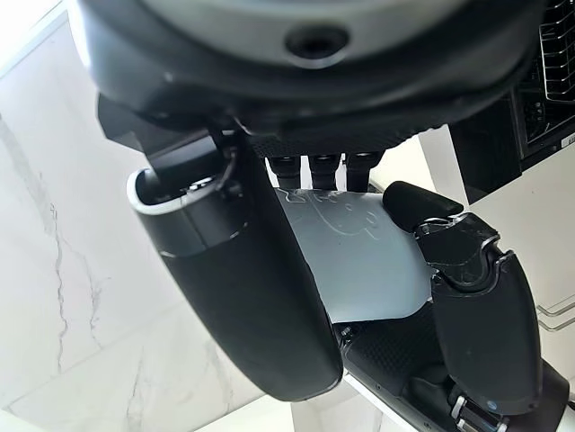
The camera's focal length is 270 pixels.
The spot at pixel column 502, row 104 — depth (centimeters)? No need to be exact. Reply in plain English.
37 cm from the camera.
Given the spot at pixel column 552, row 111 and the spot at pixel column 468, row 114, return the one closer to the camera. Reply in plain English.
The spot at pixel column 468, row 114.
Is the spot at pixel column 423, row 337 more remote from the camera than the spot at pixel column 223, row 128? Answer yes or no.
yes
depth of the spot at pixel column 208, row 314
Use centimeters. No need to be exact. Reply in plain English.
Roughly 7 cm.
